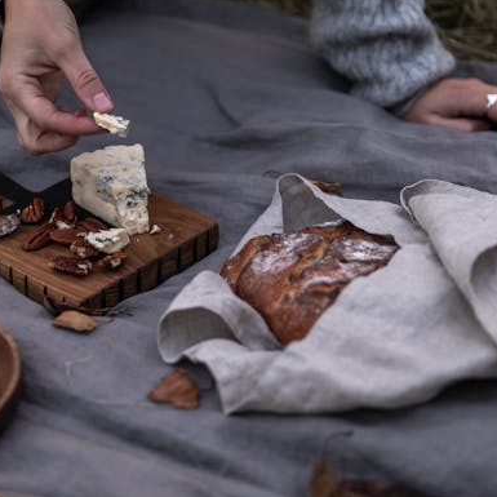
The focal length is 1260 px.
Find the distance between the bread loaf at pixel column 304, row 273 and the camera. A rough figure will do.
Approx. 96 cm.
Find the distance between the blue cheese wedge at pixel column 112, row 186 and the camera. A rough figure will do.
Approx. 110 cm.
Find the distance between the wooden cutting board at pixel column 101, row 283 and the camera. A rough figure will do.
Approx. 105 cm.
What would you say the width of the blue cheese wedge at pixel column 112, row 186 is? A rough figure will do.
Approx. 7 cm.
